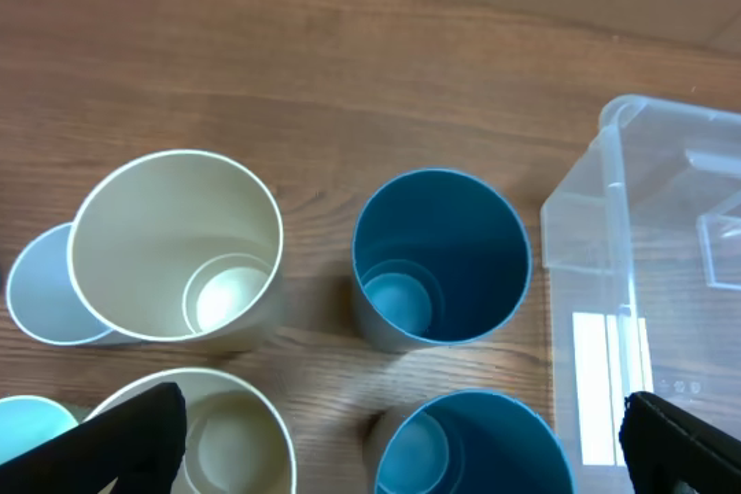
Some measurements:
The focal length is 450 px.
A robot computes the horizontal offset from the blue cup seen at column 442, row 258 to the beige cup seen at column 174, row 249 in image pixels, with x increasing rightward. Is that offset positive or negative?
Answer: negative
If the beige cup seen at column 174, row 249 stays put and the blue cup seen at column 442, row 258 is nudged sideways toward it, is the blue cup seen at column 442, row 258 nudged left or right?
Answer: left
